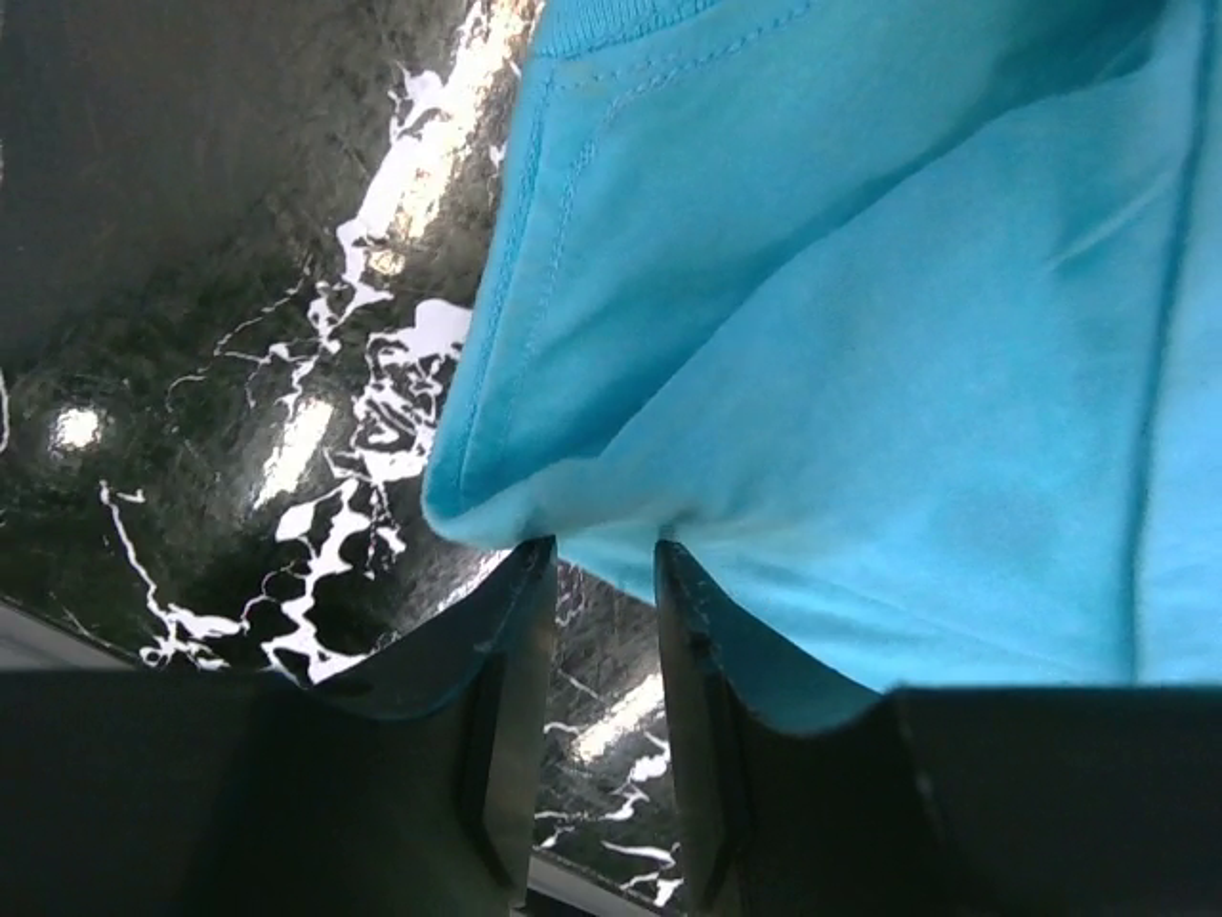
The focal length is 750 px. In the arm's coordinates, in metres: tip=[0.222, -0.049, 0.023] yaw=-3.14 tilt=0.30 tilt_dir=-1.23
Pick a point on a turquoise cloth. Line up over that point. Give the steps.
Turquoise cloth: at (850, 304)
Where the gripper would land: (608, 540)
Offset right in the image ≈ 0.039 m
Offset up in the image ≈ 0.054 m
Image right, in the arm's axes = (cos(yaw), sin(yaw)) = (cos(-3.14), sin(-3.14)) = (-1.000, -0.002)
Image up, in the arm's axes = (-sin(yaw), cos(yaw)) = (0.002, -1.000)
Move = offset right × image right + offset up × image up = 0.039 × (-1.000, -0.002) + 0.054 × (0.002, -1.000) = (-0.039, -0.054) m
New position = tip + move = (0.222, -0.049) + (-0.039, -0.054) = (0.183, -0.103) m
Distance to move = √((-0.039)² + (-0.054)²) = 0.067 m
Lined up already (within 0.02 m)? 0.067 ≥ 0.02, so no
